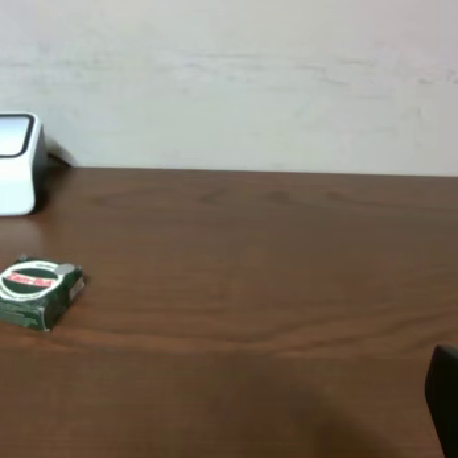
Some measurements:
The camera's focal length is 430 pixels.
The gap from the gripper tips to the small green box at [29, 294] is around 27 cm.
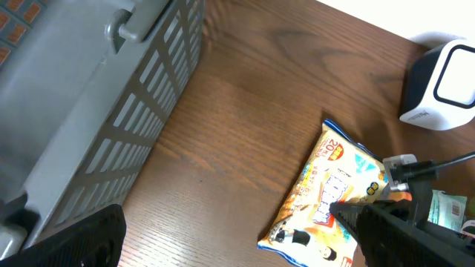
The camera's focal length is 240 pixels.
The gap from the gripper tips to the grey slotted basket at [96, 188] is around 15 cm.
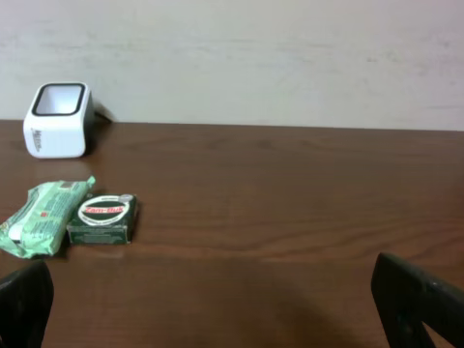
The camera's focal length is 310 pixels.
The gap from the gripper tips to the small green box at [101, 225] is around 25 cm.
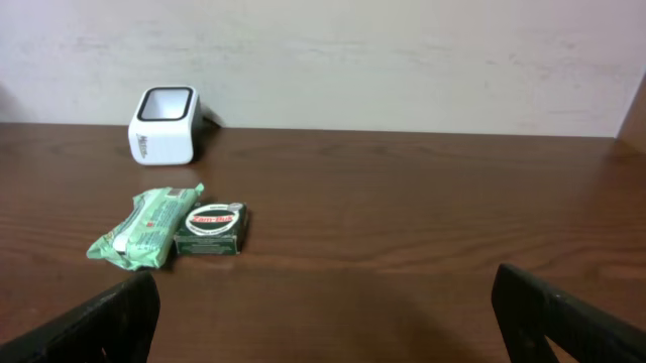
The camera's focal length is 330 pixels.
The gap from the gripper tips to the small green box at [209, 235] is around 25 cm.
